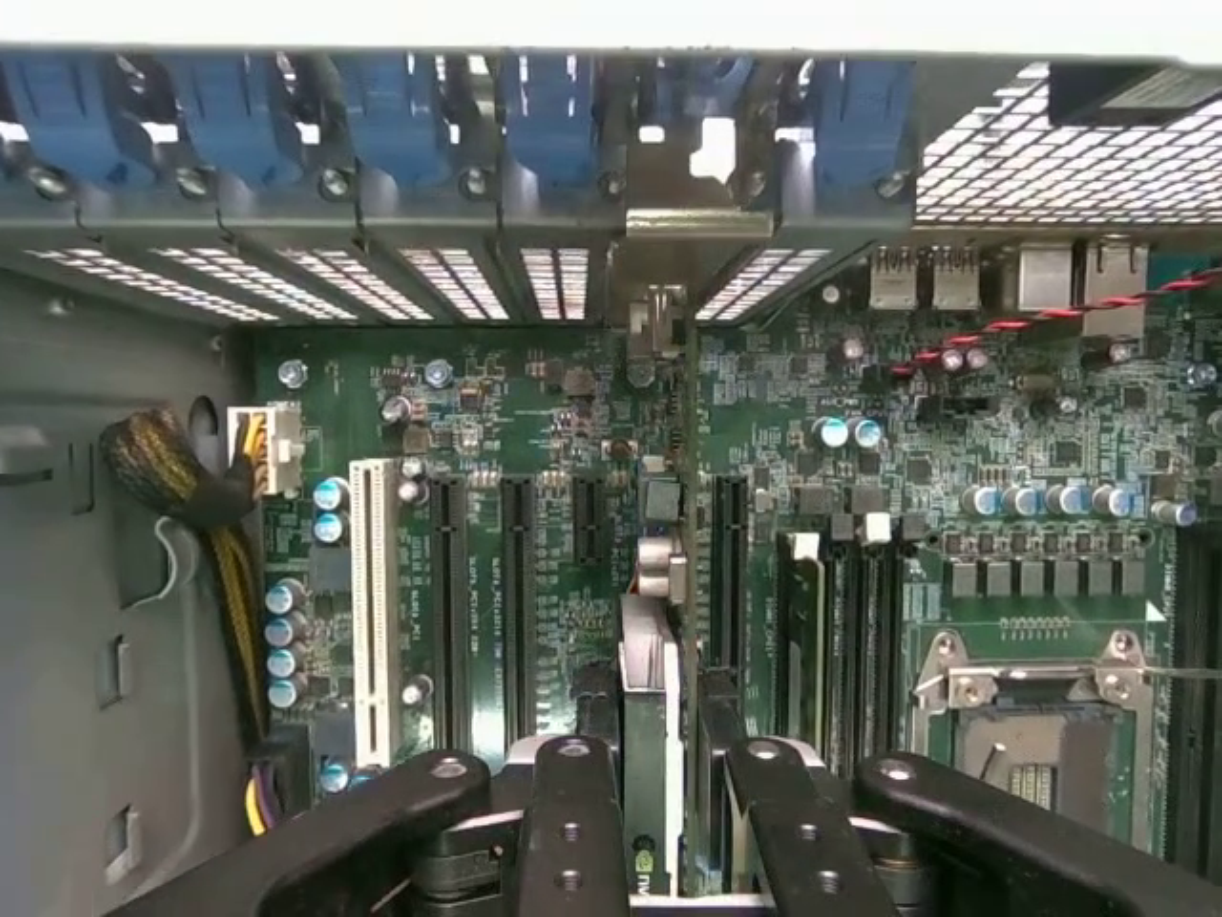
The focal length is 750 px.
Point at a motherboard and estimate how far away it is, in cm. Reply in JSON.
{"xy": [936, 554], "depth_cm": 22.5}
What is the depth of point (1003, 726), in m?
0.226
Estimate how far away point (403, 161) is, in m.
0.102
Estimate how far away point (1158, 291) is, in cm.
21.0
